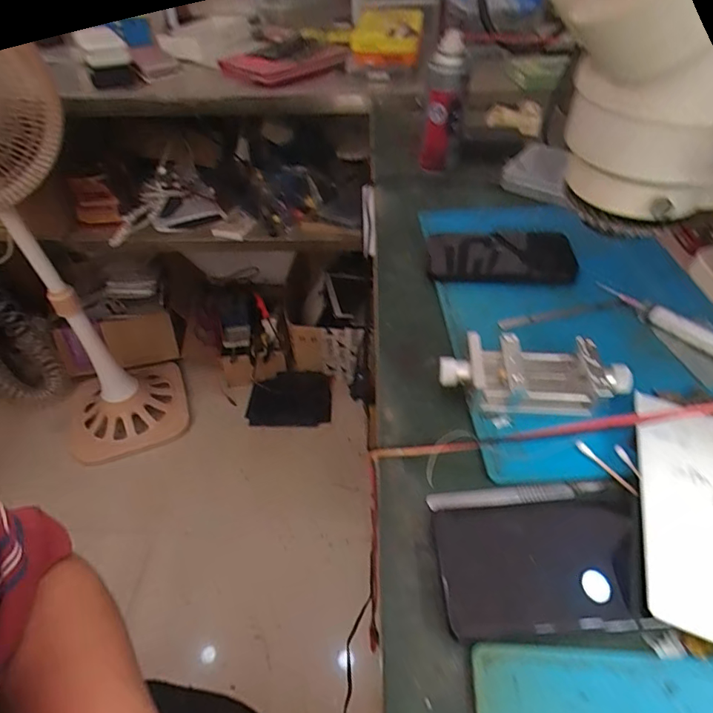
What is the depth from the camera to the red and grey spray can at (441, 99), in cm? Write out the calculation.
Edge pixels: (453, 27), (438, 172)
True size parallel to the image plane ≈ 17.8 cm
Size in the image = √((453 - 438)² + (172 - 27)²) = 146 px
Focal length ≈ 480 px
Depth = focal length · true size / size in the image = 480 · 17.8 / 146 = 58.5 cm
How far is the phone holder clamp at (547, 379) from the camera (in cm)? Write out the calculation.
Edge pixels: (438, 372), (633, 378)
True size parallel to the image plane ≈ 14.9 cm
Size in the image = √((633 - 438)² + (378 - 372)²) = 195 px
Depth = focal length · true size / size in the image = 480 · 14.9 / 195 = 36.7 cm
